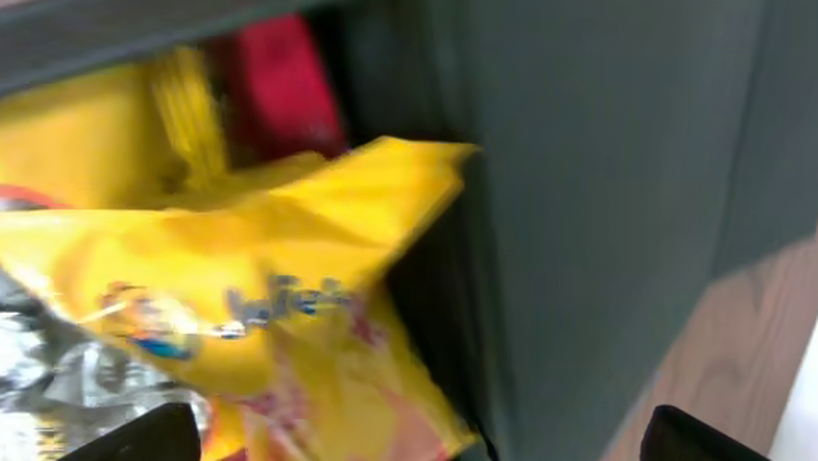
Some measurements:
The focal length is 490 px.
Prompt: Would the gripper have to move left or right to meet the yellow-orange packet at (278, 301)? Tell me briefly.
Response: The yellow-orange packet at (278, 301) lies to the gripper's left.

